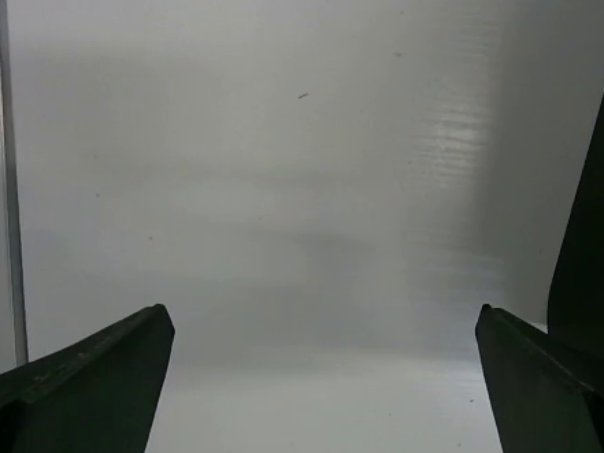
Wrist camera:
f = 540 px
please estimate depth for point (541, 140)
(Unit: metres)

about 0.227 m

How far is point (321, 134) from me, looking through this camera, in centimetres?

about 23.2 cm

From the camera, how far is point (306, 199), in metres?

about 0.234 m

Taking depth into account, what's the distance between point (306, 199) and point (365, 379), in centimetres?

about 8.8 cm

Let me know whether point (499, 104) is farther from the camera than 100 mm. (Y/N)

Y

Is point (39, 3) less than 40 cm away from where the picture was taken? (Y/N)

Y

